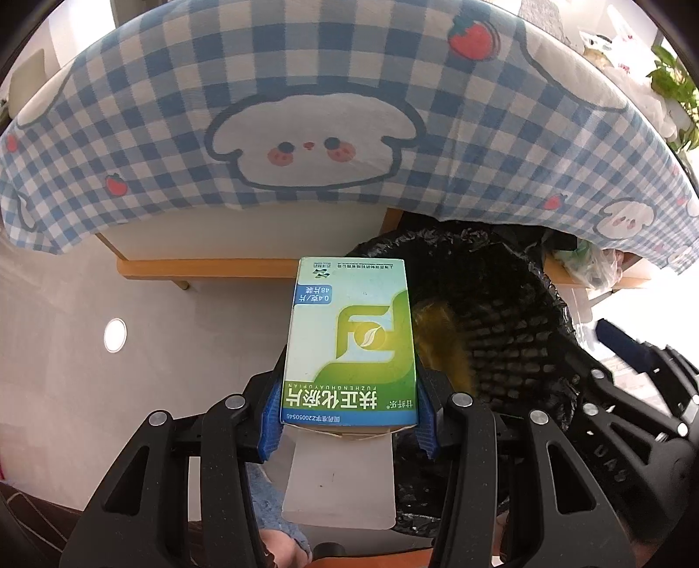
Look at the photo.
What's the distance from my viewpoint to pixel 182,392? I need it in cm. 40.7 cm
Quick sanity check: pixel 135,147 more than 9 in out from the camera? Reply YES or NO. NO
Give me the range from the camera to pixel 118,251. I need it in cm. 29.0 cm
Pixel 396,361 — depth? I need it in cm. 9.4 cm
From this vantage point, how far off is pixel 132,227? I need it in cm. 24.6 cm
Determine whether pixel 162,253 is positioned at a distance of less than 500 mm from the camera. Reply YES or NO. YES
